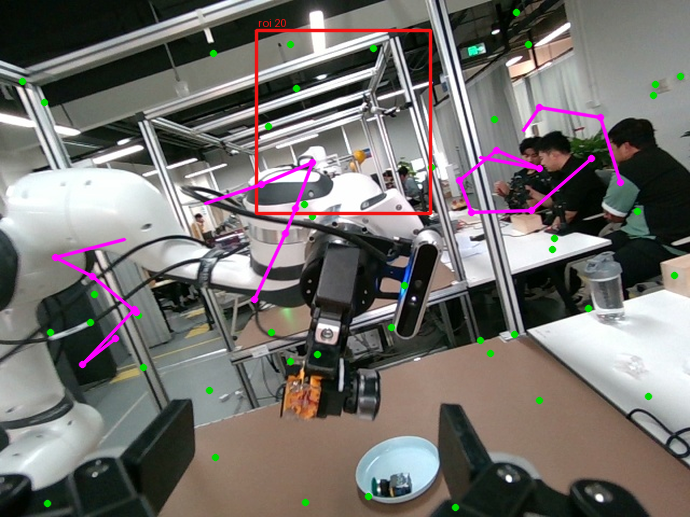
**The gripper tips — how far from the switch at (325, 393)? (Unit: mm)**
279

